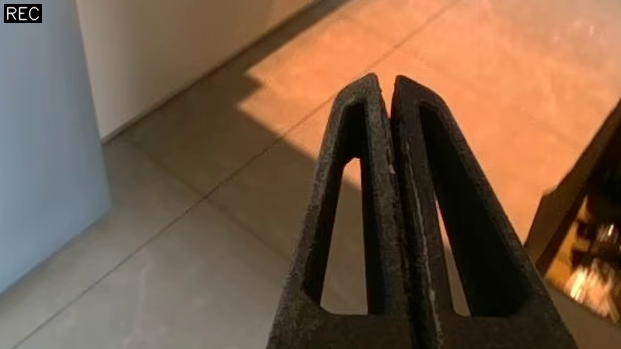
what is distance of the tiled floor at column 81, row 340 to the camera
107.2 centimetres
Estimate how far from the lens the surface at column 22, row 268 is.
108.9 centimetres
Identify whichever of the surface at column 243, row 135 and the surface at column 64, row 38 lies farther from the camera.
The surface at column 243, row 135
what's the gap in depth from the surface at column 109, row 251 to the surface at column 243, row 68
29.0 centimetres
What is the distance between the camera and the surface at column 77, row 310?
110.1 centimetres
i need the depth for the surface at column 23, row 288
111.3 centimetres
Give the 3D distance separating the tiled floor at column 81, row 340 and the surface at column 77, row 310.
5.1 centimetres
